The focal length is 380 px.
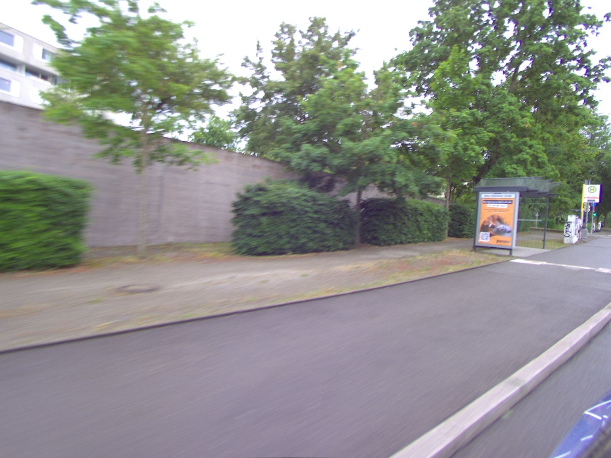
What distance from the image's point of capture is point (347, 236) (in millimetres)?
12843

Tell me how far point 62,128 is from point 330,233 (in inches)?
326

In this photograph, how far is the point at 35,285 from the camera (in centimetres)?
594

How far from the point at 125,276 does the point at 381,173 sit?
25.8 ft

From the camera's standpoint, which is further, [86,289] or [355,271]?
[355,271]

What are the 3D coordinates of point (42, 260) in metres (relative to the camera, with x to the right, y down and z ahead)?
(-5.03, 0.59, 7.09)

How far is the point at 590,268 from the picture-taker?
1105cm

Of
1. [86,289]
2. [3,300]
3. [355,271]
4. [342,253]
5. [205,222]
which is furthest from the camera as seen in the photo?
[205,222]

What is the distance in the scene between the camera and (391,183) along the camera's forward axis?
1231 cm

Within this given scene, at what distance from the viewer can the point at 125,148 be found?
31.1 feet

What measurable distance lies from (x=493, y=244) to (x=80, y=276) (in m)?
13.6

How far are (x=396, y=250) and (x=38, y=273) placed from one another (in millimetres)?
10366

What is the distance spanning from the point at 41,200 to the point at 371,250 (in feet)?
31.7

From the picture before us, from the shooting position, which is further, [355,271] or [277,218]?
[277,218]

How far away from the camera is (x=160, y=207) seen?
12.2 metres

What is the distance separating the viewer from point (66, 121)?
8.53 metres

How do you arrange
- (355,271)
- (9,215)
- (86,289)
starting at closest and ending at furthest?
(86,289) < (9,215) < (355,271)

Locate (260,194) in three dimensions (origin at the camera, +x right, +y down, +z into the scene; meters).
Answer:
(-1.26, -0.95, 10.59)

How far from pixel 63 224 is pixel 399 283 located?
6.80 metres

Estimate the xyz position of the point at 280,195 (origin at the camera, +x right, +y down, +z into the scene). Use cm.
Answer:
(-71, -91, 1066)

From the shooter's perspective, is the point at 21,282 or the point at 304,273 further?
the point at 304,273

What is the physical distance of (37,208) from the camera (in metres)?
6.87

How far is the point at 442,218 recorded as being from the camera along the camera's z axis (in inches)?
706
